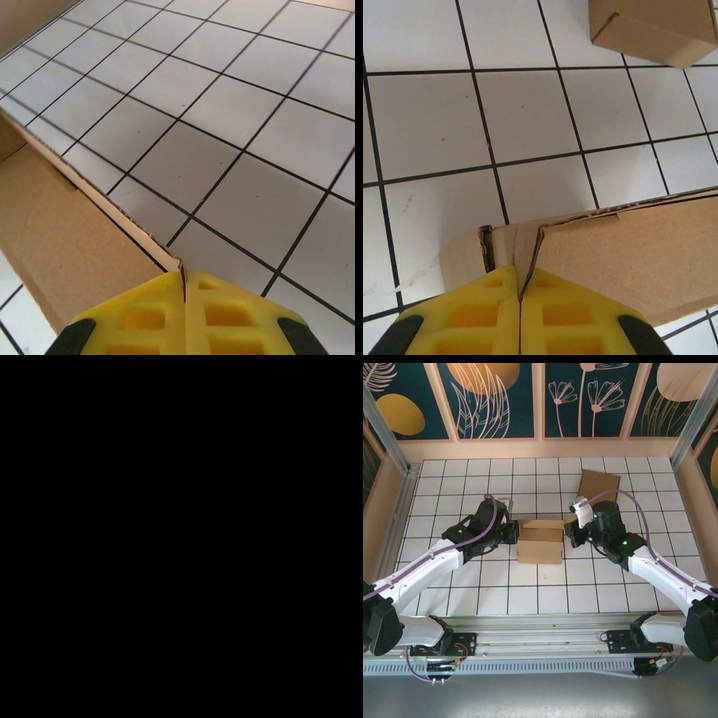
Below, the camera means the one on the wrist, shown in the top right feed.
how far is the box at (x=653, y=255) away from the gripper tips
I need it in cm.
7.4 cm
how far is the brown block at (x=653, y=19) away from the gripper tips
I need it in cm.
35.9 cm
